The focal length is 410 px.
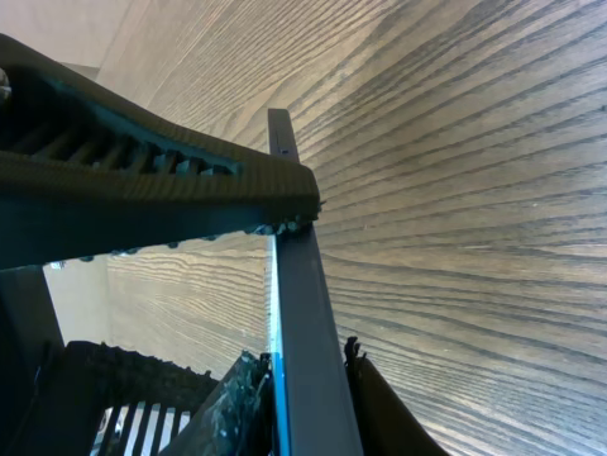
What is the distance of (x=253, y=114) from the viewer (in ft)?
1.08

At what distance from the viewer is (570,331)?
0.15 meters

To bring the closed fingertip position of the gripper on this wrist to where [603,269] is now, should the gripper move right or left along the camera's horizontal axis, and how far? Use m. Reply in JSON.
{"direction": "right", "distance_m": 0.101}

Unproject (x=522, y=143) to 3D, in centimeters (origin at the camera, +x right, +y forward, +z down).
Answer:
(8.6, 15.8, -3.3)

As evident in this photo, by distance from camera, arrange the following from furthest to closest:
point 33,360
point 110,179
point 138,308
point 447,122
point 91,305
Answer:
point 91,305, point 138,308, point 447,122, point 33,360, point 110,179

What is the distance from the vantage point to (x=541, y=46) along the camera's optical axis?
0.494ft

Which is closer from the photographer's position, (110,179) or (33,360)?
(110,179)

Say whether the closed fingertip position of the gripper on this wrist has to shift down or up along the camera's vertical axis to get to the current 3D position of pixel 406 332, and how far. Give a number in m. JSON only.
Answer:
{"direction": "down", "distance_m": 0.019}

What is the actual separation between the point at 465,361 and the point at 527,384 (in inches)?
1.09

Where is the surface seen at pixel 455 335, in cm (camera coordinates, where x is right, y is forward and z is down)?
(7.0, 18.6, 4.9)

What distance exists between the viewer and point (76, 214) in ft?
0.19

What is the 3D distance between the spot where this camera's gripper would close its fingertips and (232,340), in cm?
30.7

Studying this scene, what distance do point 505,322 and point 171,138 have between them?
5.92 inches

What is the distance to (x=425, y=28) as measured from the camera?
19.2 cm

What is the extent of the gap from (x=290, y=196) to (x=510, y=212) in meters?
0.12

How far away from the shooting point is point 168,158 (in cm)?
7.8

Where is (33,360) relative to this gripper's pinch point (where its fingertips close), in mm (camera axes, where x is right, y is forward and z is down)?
(-81, 26, 4)

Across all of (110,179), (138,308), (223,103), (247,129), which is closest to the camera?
(110,179)

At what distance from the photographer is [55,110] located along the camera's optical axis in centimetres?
8.1

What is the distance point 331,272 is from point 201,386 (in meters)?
0.14

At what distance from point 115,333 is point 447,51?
0.87 m

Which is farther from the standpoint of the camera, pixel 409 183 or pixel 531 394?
pixel 409 183

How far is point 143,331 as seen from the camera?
667 mm

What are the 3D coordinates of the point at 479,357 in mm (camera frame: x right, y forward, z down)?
(77, 177, 57)

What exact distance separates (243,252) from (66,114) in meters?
0.28

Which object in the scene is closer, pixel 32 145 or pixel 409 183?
pixel 32 145

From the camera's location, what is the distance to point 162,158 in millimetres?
78
